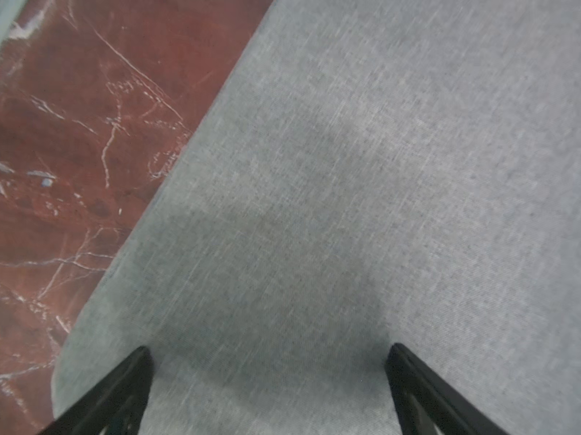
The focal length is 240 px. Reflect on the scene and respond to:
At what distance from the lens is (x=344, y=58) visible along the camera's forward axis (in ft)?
0.358

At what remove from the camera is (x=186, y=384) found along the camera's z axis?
0.313 feet

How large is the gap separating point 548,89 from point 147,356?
200 millimetres

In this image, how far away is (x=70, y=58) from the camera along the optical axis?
0.390 feet

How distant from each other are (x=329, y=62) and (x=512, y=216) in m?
0.101

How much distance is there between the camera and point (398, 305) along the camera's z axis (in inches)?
4.23

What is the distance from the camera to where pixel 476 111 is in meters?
0.114

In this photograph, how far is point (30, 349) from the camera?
11.3cm

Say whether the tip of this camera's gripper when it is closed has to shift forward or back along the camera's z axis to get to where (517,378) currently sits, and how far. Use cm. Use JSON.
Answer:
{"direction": "forward", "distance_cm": 1.8}

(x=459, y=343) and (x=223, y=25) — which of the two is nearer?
(x=459, y=343)

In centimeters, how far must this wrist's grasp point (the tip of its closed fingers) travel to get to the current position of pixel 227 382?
2.2

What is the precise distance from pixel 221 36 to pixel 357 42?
0.074 metres

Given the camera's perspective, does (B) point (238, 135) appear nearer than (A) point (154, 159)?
Yes

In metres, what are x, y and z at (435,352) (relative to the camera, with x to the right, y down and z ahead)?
(0.061, 0.054, 0.109)

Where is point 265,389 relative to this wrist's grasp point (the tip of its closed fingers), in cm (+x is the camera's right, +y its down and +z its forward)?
(-0.2, 1.6, 0.4)

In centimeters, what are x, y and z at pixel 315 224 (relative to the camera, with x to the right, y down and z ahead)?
(1.0, 0.3, 10.4)

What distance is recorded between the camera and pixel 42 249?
0.115 meters

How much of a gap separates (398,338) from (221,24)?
171 millimetres

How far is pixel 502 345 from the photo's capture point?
0.112m

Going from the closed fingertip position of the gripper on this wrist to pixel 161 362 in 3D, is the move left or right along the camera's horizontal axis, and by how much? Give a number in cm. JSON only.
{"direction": "left", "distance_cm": 4.4}

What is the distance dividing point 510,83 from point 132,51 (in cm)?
18.4

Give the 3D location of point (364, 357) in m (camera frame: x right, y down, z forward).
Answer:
(0.031, 0.055, 0.105)

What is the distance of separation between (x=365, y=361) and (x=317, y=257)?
0.045m

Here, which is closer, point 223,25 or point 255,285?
point 255,285

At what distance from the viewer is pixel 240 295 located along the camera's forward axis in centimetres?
9.9
